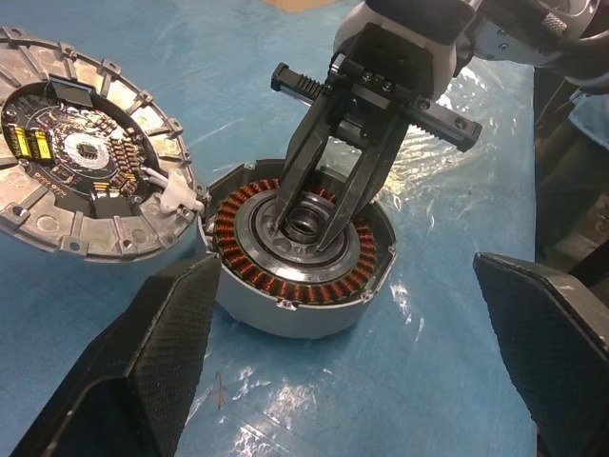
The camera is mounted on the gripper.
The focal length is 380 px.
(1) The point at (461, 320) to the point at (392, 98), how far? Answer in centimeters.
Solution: 11.9 centimeters
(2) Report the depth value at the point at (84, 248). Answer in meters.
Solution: 0.116 meters
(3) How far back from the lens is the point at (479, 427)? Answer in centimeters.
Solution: 15.6 centimeters
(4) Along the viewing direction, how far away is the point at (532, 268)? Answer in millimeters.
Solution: 80 millimeters
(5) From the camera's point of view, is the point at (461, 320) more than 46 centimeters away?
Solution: No
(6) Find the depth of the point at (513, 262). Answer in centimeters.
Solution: 8.6 centimeters
